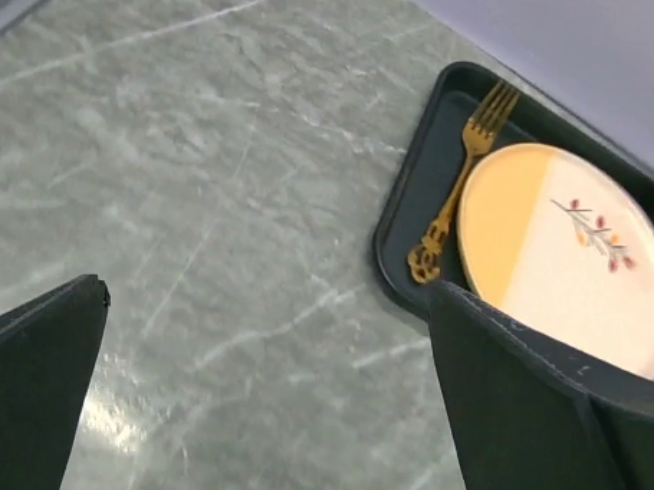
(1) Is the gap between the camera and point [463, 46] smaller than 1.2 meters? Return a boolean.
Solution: true
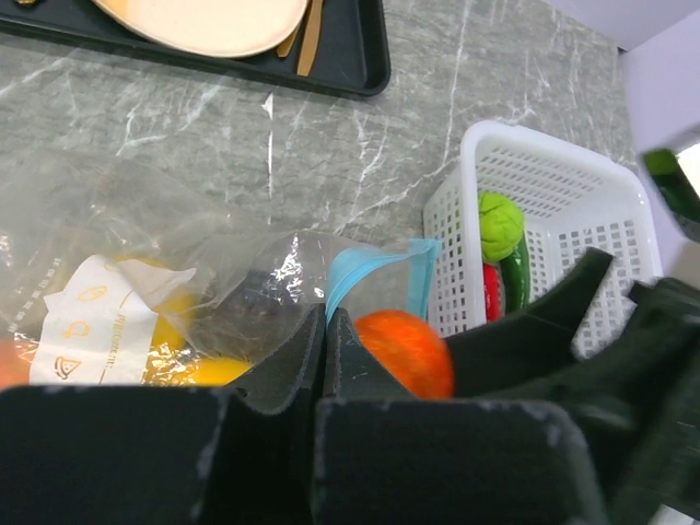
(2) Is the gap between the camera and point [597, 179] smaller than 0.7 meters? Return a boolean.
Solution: true
